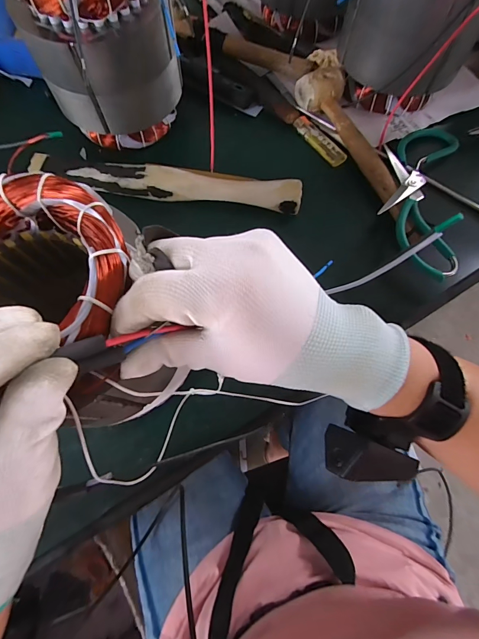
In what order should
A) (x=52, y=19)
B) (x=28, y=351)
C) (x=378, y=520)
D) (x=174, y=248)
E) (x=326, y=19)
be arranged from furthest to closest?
1. (x=326, y=19)
2. (x=378, y=520)
3. (x=52, y=19)
4. (x=174, y=248)
5. (x=28, y=351)

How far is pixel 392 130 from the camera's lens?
0.455 metres

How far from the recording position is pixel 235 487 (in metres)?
0.514

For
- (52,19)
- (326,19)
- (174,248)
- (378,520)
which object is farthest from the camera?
(326,19)

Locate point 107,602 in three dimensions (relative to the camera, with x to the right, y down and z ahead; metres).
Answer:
(-0.316, 0.678, 0.792)

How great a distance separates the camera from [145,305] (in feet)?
0.512

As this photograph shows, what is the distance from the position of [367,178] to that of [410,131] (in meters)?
0.115

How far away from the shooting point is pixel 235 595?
356mm

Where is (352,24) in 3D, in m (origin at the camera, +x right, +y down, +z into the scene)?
(0.134, -0.348, 0.398)

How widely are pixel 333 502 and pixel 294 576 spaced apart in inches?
5.23

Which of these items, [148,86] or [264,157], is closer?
[148,86]

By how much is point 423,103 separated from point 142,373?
20.75 inches

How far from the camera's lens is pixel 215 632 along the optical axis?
0.336m

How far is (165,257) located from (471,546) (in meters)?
1.238

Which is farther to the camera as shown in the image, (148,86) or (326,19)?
(326,19)

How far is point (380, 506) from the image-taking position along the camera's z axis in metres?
0.455

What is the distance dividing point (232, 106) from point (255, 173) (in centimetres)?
10.3

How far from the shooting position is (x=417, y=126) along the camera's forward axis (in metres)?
0.456

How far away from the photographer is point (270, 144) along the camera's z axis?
1.507 feet

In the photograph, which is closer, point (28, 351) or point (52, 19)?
point (28, 351)

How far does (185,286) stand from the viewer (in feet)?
0.490

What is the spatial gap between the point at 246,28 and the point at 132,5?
24.7 centimetres

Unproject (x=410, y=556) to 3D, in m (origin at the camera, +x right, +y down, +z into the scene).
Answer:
(0.218, 0.303, 0.425)
